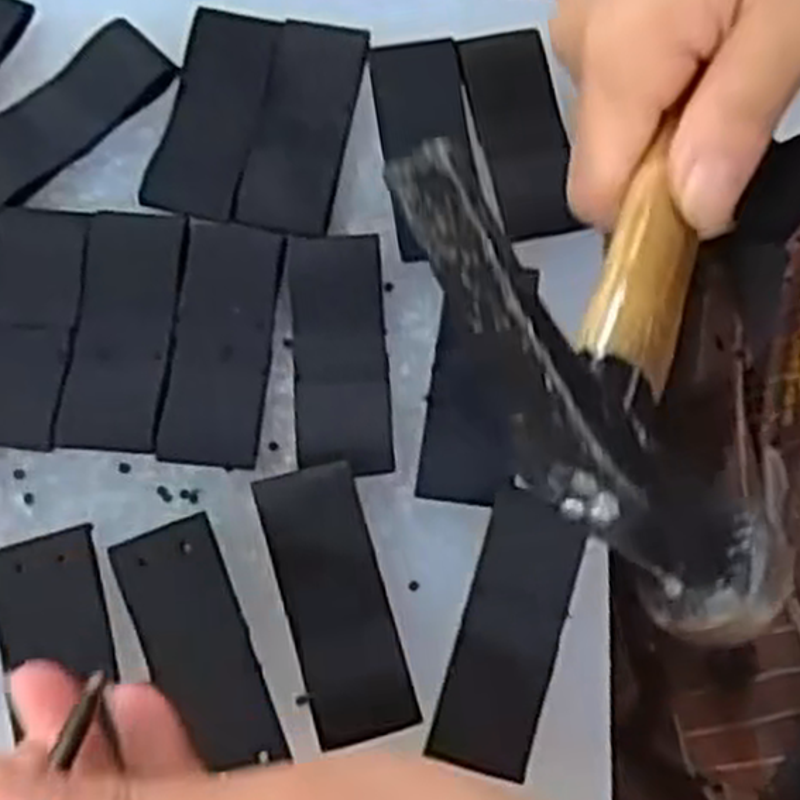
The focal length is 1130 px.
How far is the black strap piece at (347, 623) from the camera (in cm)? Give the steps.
Edge pixels: (298, 469), (373, 738)
Physical span ~ 6.8 cm
Span in pixels = sqrt((373 - 298)**2 + (738 - 469)**2) = 279 px
Distance = focal length * physical span / span in pixels = 1130 * 6.8 / 279 = 27.5 cm
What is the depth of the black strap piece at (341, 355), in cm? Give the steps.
Edge pixels: (344, 236), (358, 476)
Physical span ~ 6.4 cm
Span in pixels = sqrt((358 - 344)**2 + (476 - 236)**2) = 240 px
Distance = focal length * physical span / span in pixels = 1130 * 6.4 / 240 = 30.1 cm
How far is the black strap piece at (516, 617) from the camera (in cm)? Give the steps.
Edge pixels: (543, 502), (470, 769)
Physical span ~ 6.8 cm
Span in pixels = sqrt((543 - 470)**2 + (769 - 502)**2) = 277 px
Distance = focal length * physical span / span in pixels = 1130 * 6.8 / 277 = 27.7 cm
